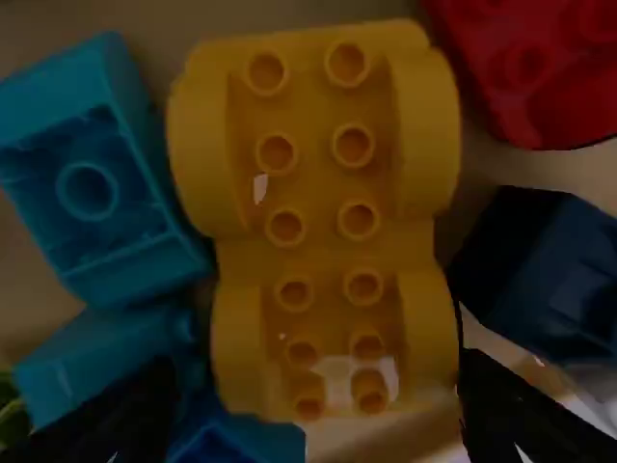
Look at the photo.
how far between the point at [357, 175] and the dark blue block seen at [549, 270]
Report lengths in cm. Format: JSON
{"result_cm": 4.6}

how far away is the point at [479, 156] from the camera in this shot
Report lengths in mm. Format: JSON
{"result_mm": 102}

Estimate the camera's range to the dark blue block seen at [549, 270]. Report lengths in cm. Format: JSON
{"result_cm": 7.9}

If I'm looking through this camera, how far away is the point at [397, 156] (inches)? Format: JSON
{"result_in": 2.9}

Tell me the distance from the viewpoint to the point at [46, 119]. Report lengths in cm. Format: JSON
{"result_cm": 8.0}

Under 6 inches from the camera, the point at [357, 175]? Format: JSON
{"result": true}

